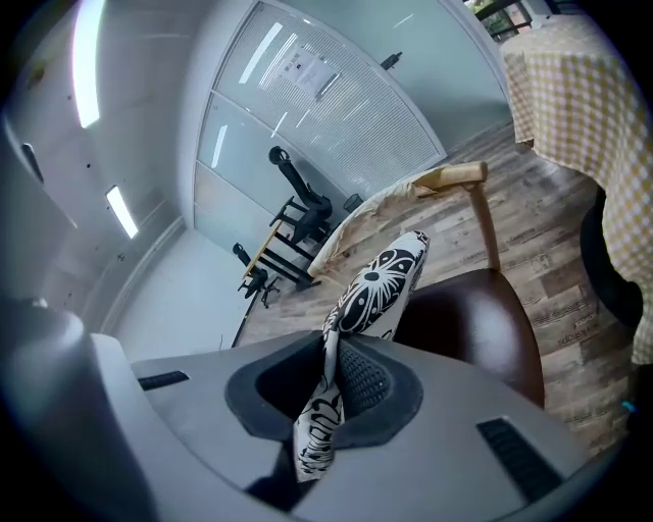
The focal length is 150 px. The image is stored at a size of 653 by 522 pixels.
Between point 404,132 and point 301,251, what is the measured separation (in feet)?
6.111

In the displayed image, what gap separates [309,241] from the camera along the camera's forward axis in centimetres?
256.9

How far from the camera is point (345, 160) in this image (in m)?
1.465

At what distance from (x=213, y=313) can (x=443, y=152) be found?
5083mm

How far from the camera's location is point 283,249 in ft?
9.344

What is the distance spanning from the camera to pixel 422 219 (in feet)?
3.433

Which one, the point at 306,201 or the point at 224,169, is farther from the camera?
the point at 224,169

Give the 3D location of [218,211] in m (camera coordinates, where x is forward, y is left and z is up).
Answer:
(2.513, 2.034, 0.878)

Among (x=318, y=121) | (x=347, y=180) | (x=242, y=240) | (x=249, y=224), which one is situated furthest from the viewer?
(x=242, y=240)

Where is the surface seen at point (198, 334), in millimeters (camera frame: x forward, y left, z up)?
(2871, 3083, -1840)

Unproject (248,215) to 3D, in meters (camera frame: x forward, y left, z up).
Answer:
(2.429, 1.337, 0.725)

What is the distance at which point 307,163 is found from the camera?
5.180ft

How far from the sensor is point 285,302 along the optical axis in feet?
7.627

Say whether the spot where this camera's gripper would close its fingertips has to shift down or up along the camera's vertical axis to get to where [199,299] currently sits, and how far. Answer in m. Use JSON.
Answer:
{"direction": "down", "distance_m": 0.951}

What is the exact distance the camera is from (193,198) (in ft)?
7.732

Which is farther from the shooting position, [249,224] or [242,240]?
[242,240]

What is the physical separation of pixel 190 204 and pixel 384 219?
3.828 metres

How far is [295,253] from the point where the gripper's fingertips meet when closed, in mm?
2808

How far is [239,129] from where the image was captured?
1.346 metres

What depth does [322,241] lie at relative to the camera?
2.150 meters

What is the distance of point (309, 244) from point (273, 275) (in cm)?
130.1

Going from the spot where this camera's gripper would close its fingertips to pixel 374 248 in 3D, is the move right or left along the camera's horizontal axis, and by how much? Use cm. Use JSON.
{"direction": "right", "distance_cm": 42.8}

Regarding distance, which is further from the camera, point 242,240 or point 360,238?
point 242,240

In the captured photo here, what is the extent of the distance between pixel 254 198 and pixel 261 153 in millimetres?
728

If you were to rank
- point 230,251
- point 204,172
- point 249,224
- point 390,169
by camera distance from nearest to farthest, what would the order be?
point 390,169, point 204,172, point 249,224, point 230,251

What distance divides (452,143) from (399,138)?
539mm

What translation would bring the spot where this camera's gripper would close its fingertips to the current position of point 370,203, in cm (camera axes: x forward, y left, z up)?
(17.4, -9.0, 15.7)
